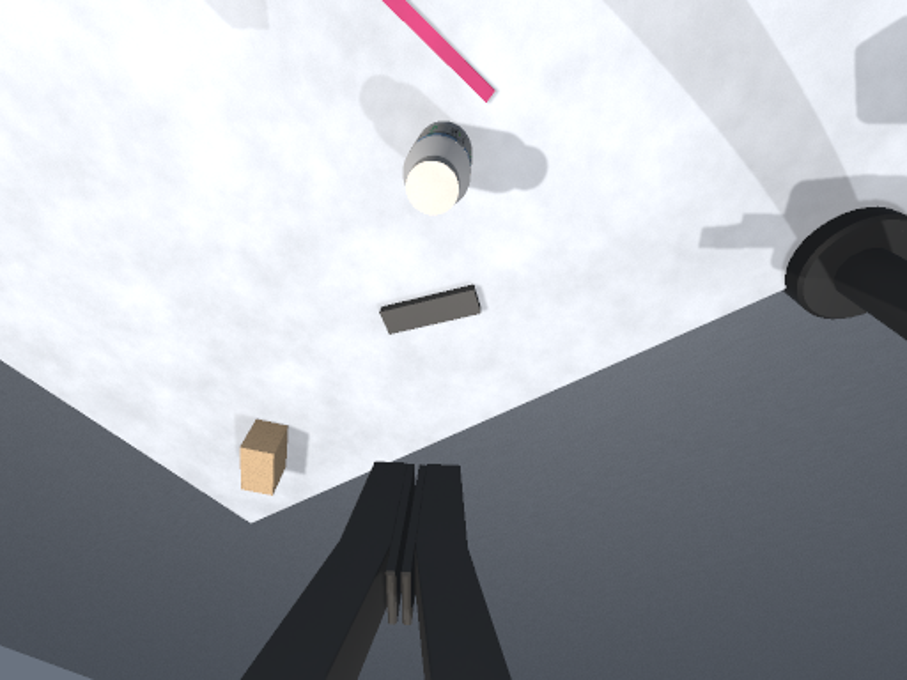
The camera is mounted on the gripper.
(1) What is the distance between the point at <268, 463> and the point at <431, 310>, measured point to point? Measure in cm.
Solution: 26
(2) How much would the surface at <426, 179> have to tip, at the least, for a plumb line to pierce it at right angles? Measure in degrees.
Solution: 0
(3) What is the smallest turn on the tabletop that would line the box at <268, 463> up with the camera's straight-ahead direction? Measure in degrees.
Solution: 10
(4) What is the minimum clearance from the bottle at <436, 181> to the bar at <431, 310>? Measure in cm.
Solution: 9
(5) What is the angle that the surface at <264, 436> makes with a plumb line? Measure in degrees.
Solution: 0
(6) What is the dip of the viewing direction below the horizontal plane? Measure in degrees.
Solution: 55
